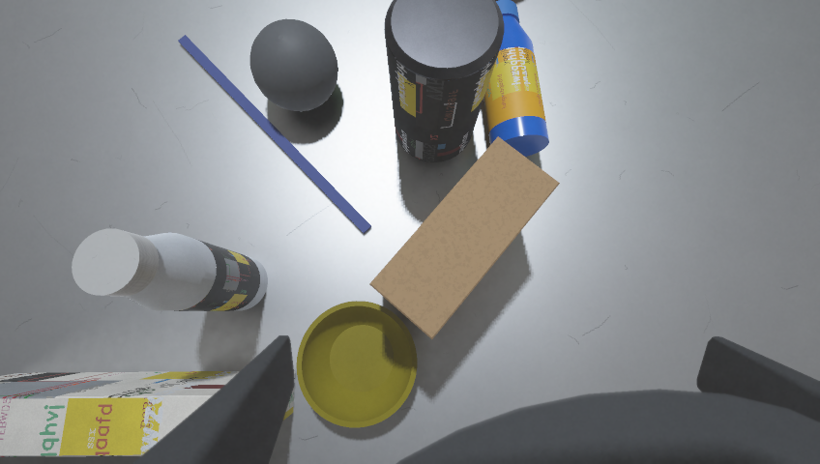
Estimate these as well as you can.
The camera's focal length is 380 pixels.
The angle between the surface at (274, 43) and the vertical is 79 deg.
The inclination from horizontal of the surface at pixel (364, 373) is 0 deg.
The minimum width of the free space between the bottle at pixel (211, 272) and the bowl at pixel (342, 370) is 4.9 centimetres.
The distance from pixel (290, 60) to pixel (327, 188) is 9.7 centimetres.
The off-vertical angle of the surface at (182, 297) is 16 deg.
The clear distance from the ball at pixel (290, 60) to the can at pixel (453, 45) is 5.0 centimetres.
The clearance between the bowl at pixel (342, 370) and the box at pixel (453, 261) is 0.5 centimetres.
